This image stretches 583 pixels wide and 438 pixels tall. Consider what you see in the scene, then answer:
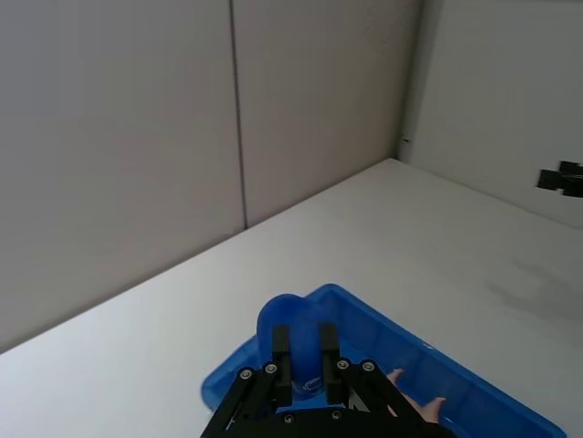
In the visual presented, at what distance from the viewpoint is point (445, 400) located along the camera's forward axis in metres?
0.332

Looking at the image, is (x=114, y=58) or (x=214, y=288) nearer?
(x=114, y=58)

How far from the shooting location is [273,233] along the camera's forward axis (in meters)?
0.589

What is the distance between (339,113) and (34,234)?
1.622 feet

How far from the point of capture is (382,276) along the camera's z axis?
51.5 centimetres

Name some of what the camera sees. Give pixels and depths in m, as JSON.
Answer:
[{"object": "box", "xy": [400, 333], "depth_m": 0.345}]

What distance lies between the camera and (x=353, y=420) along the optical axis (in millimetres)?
120

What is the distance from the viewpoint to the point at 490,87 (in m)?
0.641

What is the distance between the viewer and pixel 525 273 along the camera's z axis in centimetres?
52.6

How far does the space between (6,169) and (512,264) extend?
65.0 centimetres

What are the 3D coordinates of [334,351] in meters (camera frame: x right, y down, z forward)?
(0.019, 0.063, 0.164)

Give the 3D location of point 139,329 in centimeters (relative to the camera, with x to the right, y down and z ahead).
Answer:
(-18.2, 13.8, 42.4)

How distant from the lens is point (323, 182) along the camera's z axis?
0.708 m

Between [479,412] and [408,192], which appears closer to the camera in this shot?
[479,412]

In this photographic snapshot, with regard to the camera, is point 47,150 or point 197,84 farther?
point 197,84

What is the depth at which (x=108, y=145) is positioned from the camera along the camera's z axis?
0.395 meters

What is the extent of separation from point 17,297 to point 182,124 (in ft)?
0.878

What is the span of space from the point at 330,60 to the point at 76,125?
38.6 cm
